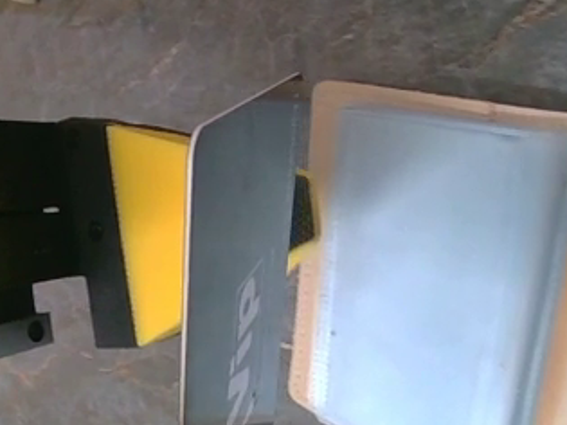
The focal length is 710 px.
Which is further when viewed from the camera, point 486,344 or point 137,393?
point 137,393

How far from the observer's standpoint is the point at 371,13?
7.87 inches

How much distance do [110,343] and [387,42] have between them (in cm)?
11.0

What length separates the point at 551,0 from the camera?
0.162 m

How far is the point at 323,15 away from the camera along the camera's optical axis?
0.700 ft

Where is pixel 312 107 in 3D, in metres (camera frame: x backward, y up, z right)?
(-0.214, 0.031, 0.008)

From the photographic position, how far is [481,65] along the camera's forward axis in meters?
0.177

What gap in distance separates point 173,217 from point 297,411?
107 mm

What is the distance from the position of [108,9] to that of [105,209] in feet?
0.534

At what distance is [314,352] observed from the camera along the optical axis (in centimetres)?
22.1

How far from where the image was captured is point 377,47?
20.0 cm

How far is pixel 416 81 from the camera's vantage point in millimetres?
191

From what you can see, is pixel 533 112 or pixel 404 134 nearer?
pixel 533 112

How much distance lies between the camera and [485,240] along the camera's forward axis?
0.171 metres

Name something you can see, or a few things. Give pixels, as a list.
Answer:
- dark card (231,308)

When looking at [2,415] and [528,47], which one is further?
[2,415]

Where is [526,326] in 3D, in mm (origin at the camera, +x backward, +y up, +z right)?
(-165, -26, 54)

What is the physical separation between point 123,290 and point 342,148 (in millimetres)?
74
